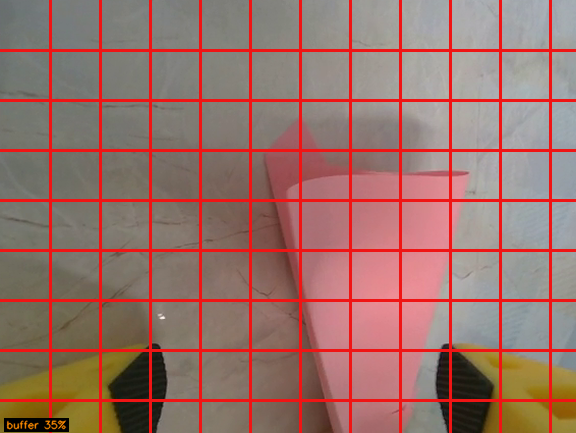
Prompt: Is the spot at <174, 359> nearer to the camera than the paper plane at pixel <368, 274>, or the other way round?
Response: The spot at <174, 359>

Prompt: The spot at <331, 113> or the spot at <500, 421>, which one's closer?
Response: The spot at <500, 421>

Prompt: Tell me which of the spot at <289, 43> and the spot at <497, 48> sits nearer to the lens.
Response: The spot at <289, 43>

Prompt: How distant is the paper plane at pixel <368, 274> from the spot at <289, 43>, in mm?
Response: 73 millimeters

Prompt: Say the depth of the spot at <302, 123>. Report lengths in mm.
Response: 112 millimeters

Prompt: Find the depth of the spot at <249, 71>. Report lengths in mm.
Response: 96 millimeters

